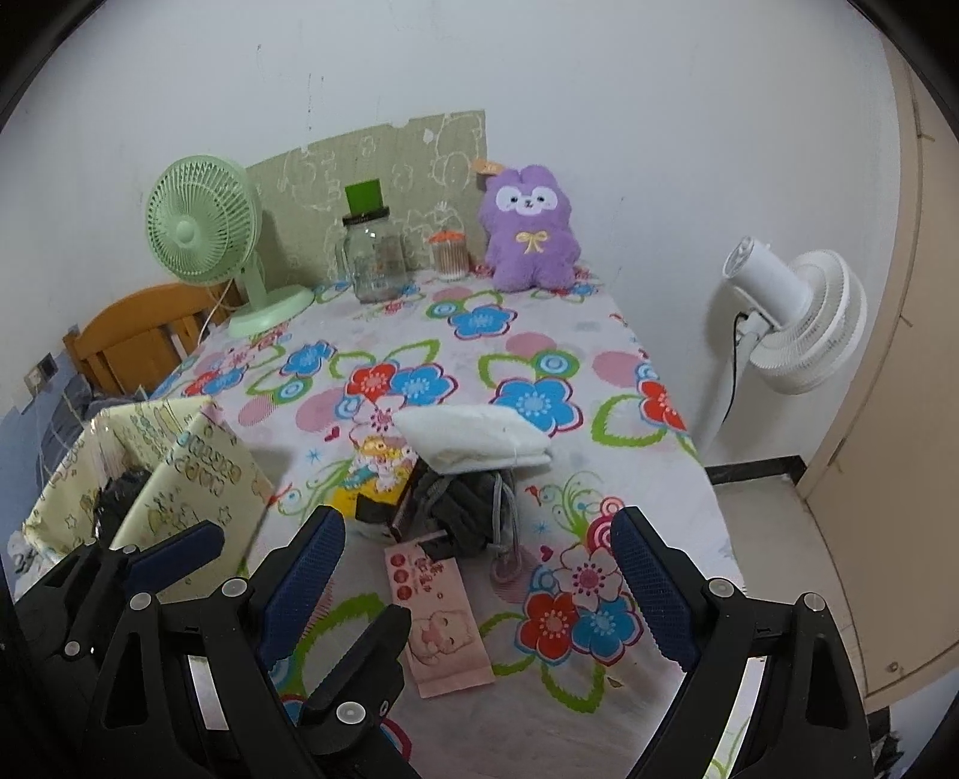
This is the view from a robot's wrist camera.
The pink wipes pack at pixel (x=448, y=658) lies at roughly 15.7cm from the camera.
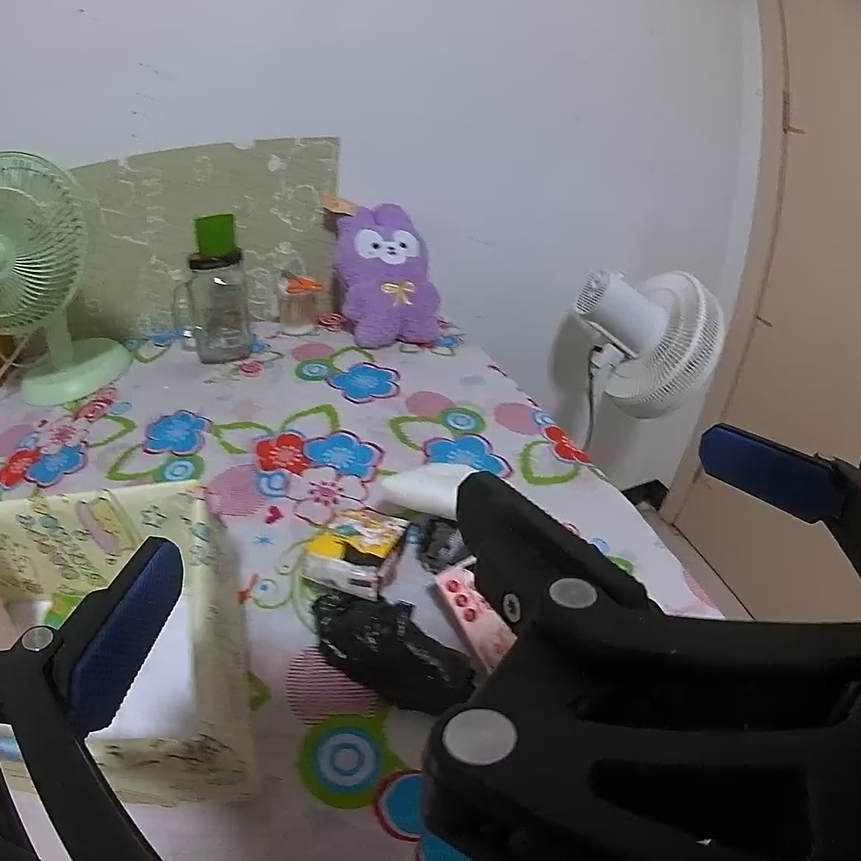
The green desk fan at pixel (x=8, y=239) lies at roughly 34.7cm from the camera.
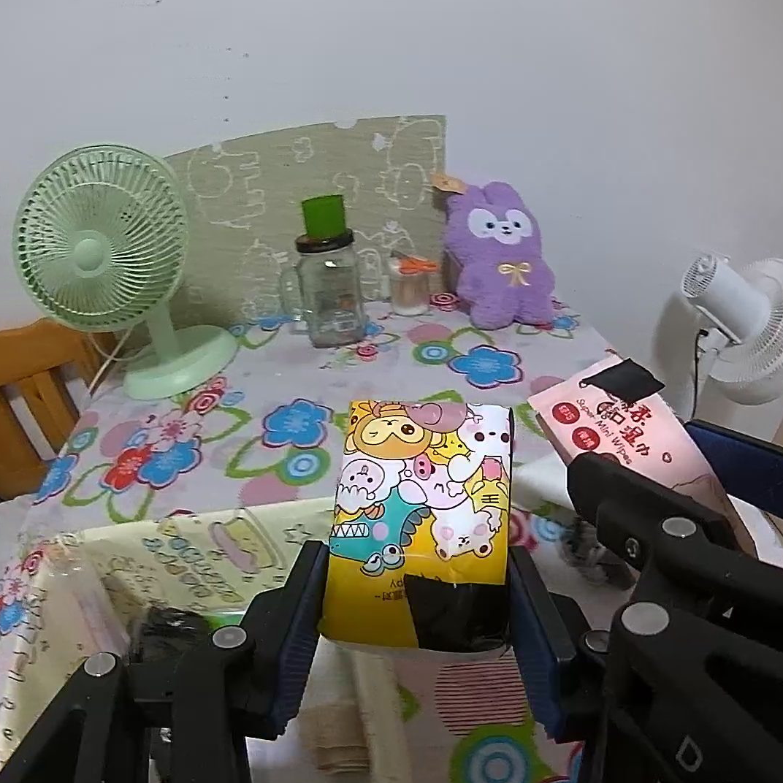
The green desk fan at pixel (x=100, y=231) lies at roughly 33.0cm from the camera.
